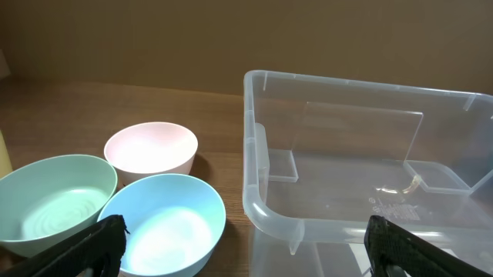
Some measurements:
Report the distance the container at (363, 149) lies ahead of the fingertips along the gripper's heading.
Roughly 0.305 metres.
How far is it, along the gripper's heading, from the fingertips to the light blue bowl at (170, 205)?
Roughly 0.162 metres.
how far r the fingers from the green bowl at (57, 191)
Roughly 0.306 metres.
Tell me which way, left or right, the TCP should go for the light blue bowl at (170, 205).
Left.
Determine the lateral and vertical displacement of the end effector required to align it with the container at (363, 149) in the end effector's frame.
Right: 0.200 metres, down: 0.132 metres.
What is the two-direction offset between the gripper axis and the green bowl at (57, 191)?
Left: 0.228 metres, down: 0.116 metres.
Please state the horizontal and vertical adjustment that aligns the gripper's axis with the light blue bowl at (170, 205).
Left: 0.091 metres, down: 0.130 metres.
